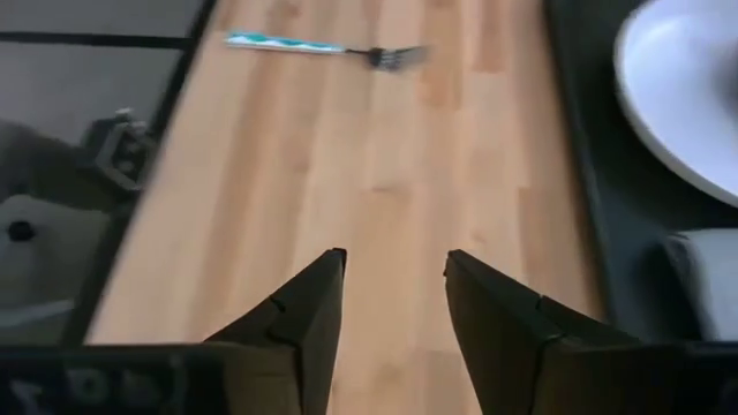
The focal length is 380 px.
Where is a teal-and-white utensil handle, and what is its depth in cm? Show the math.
Location: (242, 39)
Endpoints: (226, 38), (344, 48)
Size in the image = √((344 - 226)² + (48 - 38)²) = 118 px
Real size ≈ 12.7 cm
Distance = focal length × real size / size in the image = 380 × 12.7 / 118 = 40.9 cm
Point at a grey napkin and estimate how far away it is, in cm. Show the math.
Location: (700, 249)
Endpoints: (701, 231), (701, 330)
Size in the image = 330 - 231 = 99 px
Real size ≈ 7.0 cm
Distance = focal length × real size / size in the image = 380 × 7.0 / 99 = 26.9 cm
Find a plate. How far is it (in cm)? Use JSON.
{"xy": [677, 36], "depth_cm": 36.1}
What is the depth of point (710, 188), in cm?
28.0
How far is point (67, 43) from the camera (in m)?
1.577
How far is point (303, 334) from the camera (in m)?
0.061
